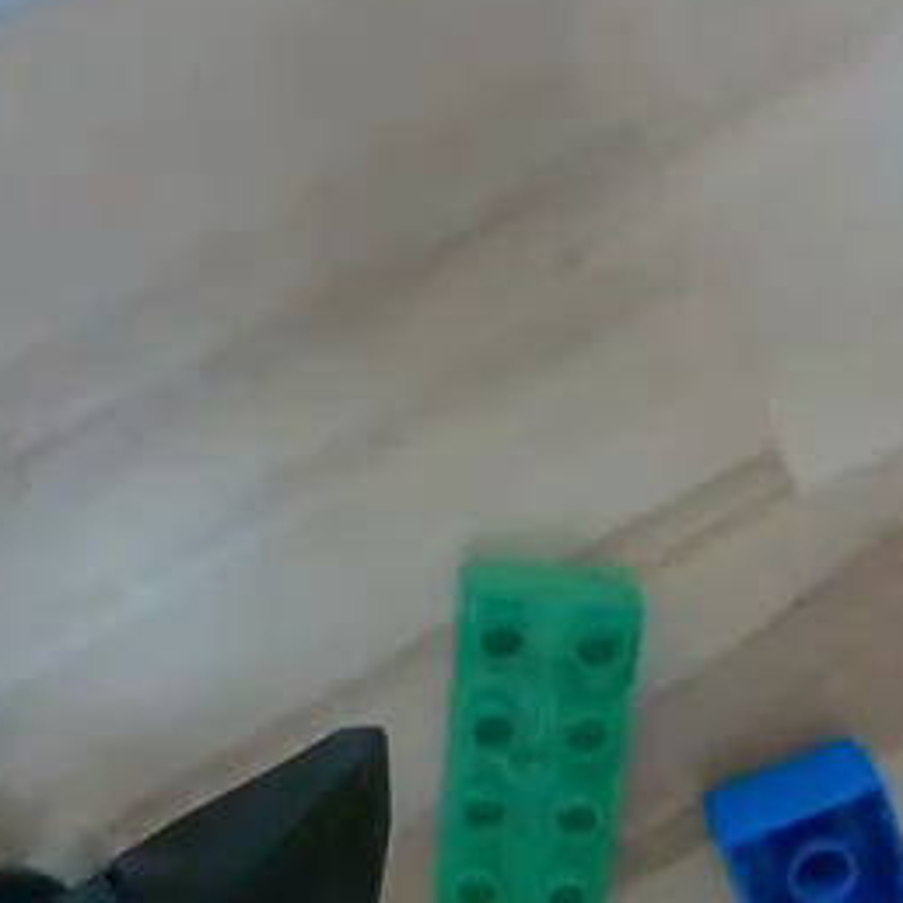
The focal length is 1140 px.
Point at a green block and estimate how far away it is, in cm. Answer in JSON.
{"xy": [547, 614], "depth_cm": 19.2}
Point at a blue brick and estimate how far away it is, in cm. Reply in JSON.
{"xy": [806, 831], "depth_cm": 20.7}
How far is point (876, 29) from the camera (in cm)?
18.3
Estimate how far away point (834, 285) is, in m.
0.195
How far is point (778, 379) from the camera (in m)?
0.200
